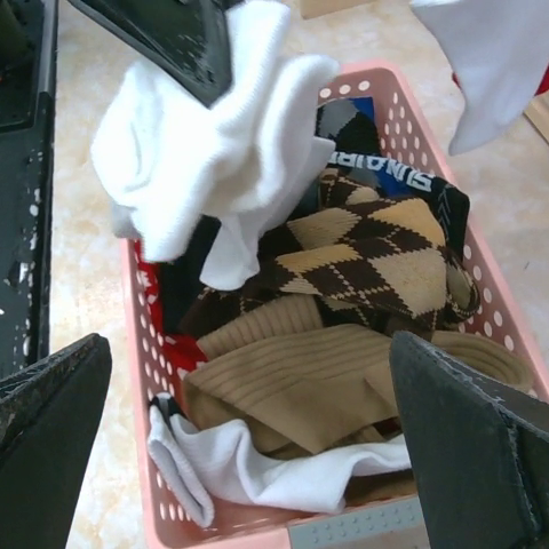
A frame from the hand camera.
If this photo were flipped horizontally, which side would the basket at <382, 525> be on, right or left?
left

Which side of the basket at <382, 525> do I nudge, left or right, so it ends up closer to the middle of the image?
right

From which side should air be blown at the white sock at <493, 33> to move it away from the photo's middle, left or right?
left

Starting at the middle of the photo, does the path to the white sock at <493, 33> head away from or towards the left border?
away from

